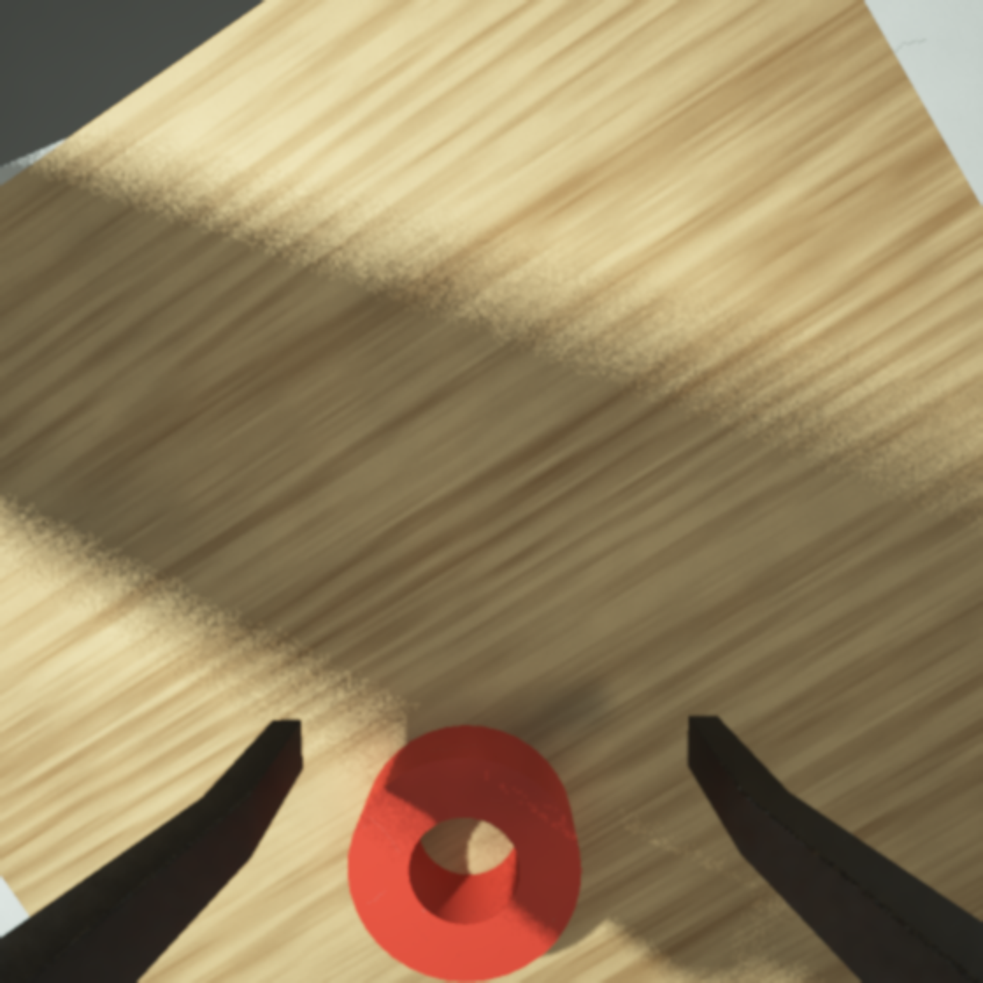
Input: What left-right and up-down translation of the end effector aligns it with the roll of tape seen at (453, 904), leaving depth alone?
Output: 1.2 cm left / 6.2 cm down.
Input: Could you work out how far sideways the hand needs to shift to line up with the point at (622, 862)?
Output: 4.1 cm right.
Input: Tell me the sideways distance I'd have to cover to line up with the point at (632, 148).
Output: 4.1 cm right.
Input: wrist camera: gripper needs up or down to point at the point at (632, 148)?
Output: Up.
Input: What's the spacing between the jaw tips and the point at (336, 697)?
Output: Approximately 6.1 cm.
